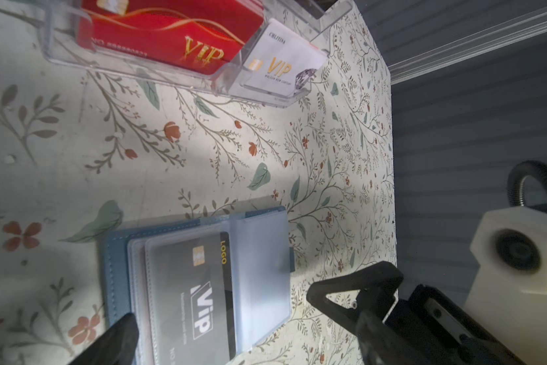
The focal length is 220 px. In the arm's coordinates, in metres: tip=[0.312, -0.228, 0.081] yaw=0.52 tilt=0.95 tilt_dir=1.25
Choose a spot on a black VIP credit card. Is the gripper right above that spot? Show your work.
Black VIP credit card: at (190, 290)
Going straight down, the gripper lands at: (178, 298)
Gap right in the picture ≈ 0.009 m
Gap up in the picture ≈ 0.003 m
Picture right, in the arm's axes = (cos(yaw), sin(yaw)) = (cos(0.52), sin(0.52)) = (0.868, 0.497)
Picture up, in the arm's axes = (-sin(yaw), cos(yaw)) = (-0.497, 0.868)
Move = gap right × picture right + gap up × picture up = 0.009 × (0.868, 0.497) + 0.003 × (-0.497, 0.868) = (0.006, 0.007) m
New position = tip + move = (0.312, -0.228) + (0.006, 0.007) = (0.318, -0.221) m
Distance to move = √(0.006² + 0.007²) = 0.009 m
Lined up (within 0.02 m)? 0.009 < 0.02, so yes
